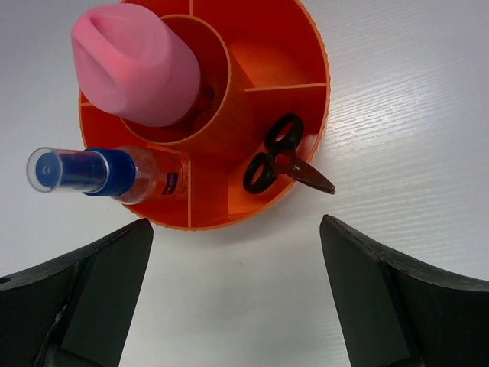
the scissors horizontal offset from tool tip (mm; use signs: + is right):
30
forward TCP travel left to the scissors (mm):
14
